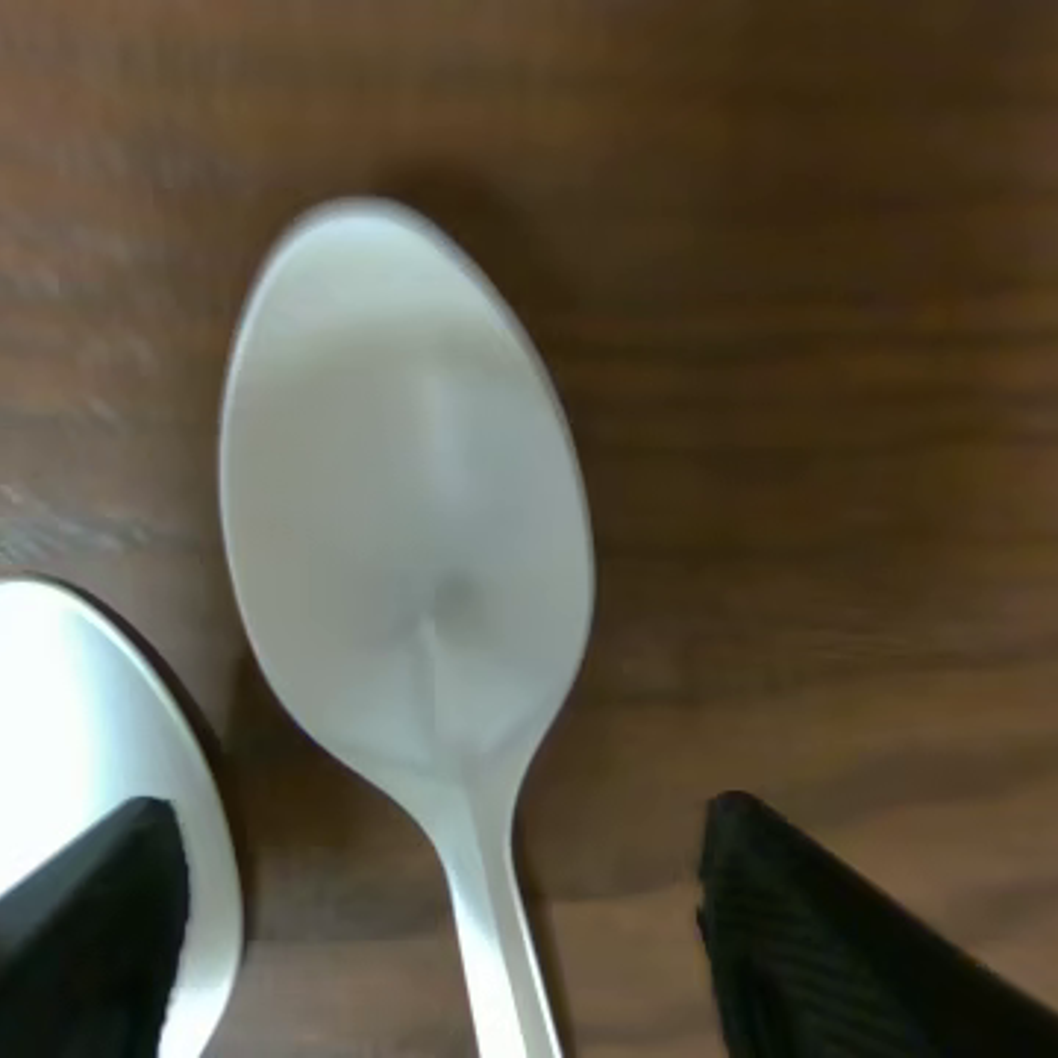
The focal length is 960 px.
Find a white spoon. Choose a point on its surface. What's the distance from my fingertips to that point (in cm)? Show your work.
Where the fingertips would meet: at (424, 875), depth ~ 9.5 cm
White spoon: at (398, 468), depth ~ 10.6 cm
Ahead = object depth - fingertip depth = 10.6 - 9.5 = 1.1 cm
Right of the fingertips ~ -0.3 cm
Down from the fingertips ~ -4.1 cm
Total distance = sqrt(ahead**2 + right**2 + down**2) = sqrt(1.1**2 + (-0.3)**2 + (-4.1)**2) = 4.3 cm
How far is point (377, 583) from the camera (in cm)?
10.9
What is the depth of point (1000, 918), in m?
0.13
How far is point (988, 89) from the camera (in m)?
0.11
